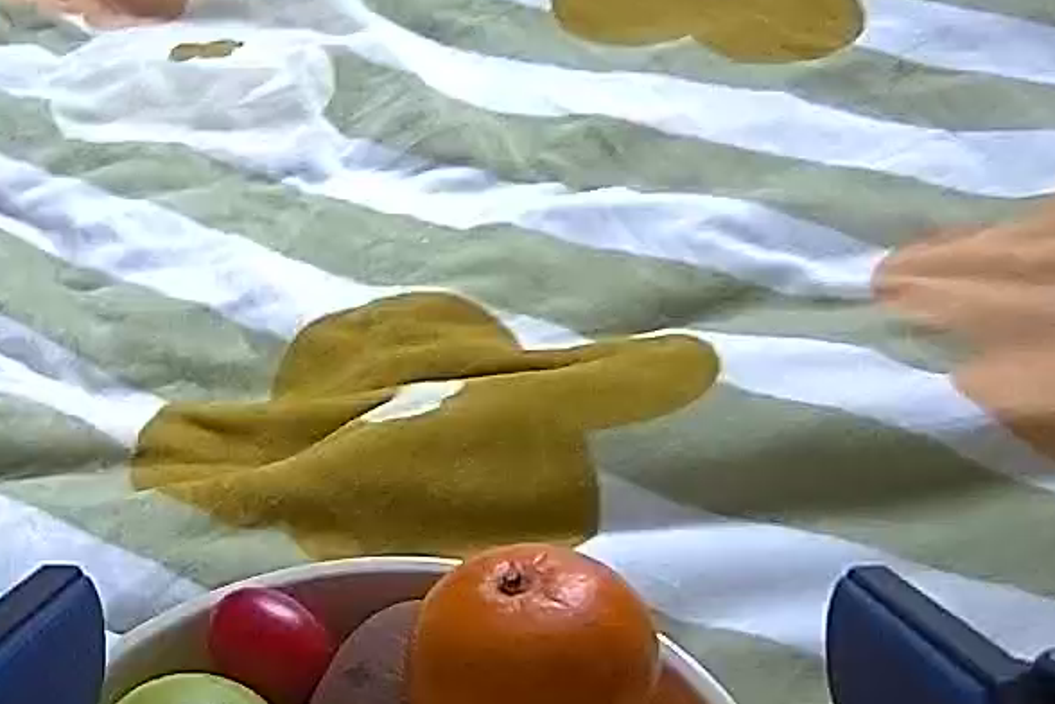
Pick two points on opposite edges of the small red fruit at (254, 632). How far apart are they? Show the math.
Physical size: about 3.3 cm
Edge pixels: (213, 608), (322, 674)
Apparent size = sqrt((322 - 213)^2 + (674 - 608)^2) = 127 px
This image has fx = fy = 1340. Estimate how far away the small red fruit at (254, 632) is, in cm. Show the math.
Distance = focal length * physical size / apparent size = 1340 * 3.3 / 127 = 34.8 cm
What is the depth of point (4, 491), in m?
0.689
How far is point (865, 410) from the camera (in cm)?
65.6
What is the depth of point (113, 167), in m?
0.954
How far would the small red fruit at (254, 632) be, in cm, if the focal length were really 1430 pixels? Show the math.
Distance = focal length * physical size / apparent size = 1430 * 3.3 / 127 = 37.2 cm
